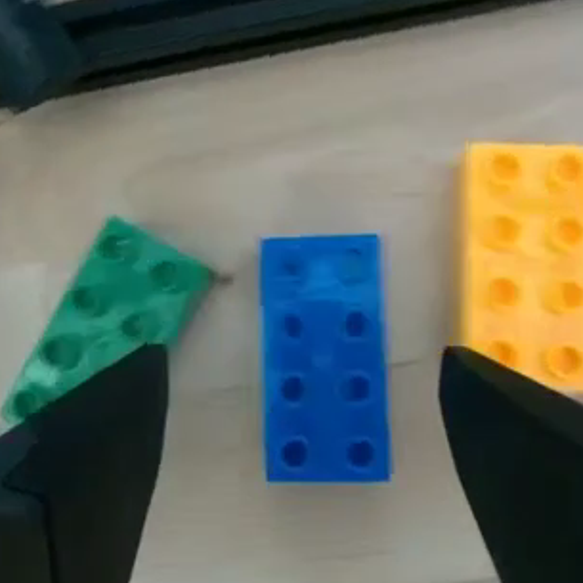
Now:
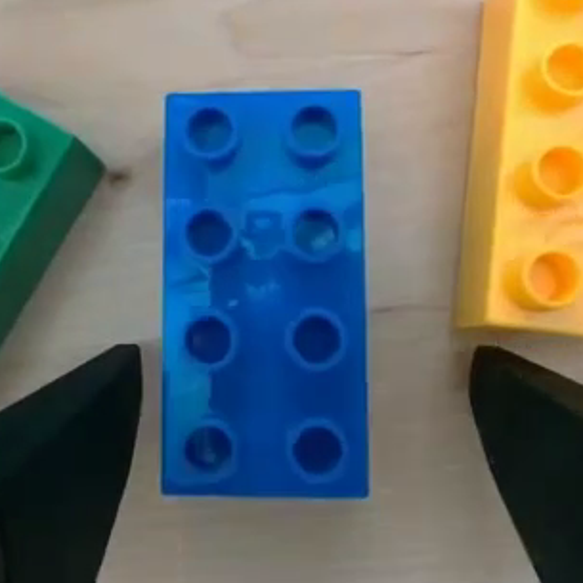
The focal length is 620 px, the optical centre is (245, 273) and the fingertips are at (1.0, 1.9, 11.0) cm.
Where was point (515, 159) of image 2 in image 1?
[476, 284]
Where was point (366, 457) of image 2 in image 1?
[388, 457]
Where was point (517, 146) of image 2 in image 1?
[477, 276]
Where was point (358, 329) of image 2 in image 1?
[382, 383]
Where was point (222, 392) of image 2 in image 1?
[301, 419]
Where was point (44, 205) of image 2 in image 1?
[188, 306]
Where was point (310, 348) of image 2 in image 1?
[354, 393]
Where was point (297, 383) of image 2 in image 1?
[346, 414]
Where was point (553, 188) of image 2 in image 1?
[499, 301]
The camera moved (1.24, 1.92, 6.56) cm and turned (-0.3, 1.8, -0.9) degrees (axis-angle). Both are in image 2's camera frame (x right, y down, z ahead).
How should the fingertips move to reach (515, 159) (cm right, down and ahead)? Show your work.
Match in image 1: (476, 284)
Lens distortion: small
Without the rotation = (476, 284) rotated by (0.3, -1.8, 0.9) degrees = (454, 284)
Disparity in y = 284 - 159 = 125 px
Pixels from centre = 284 - 273 = 11 px
Depth = (focal length · move down - pixels from centre · move ahead) / disparity = (620 · 1.92 - 11 · 6.56) / 125 = (1190.4 - 72.16) / 125 = 1118.24 / 125 = 8.9 cm
Right of the camera = (x - centre x) · depth / focal length = (515 - 245) · 8.9 / 620 = 3.9 cm
Down from the camera = (y - centre y) · depth / focal length = (159 - 273) · 8.9 / 620 = -1.6 cm
Offset = (right, down, depth) - fingertips = (3.9, -1.6, 8.9) - (1.0, 1.9, 11.0) = (2.9, -3.5, -2.1) cm
Is that point where the fingertips would close? no
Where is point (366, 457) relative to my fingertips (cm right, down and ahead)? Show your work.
Match in image 1: (388, 457)
Lens distortion: small
Without the rotation = (388, 457) rotated by (0.3, -1.8, 0.9) degrees = (365, 454)
Disparity in y = 454 - 457 = -3 px, too small to triangulate
Estimated depth ≈ 9.1 cm
Right of the camera = (x - centre x) · depth / focal length = (366 - 245) · 9.1 / 620 = 1.8 cm
Down from the camera = (y - centre y) · depth / focal length = (457 - 273) · 9.1 / 620 = 2.7 cm
Offset = (right, down, depth) - fingertips = (1.8, 2.7, 9.1) - (1.0, 1.9, 11.0) = (0.8, 0.8, -1.9) cm
Is that point where the fingertips would close? yes
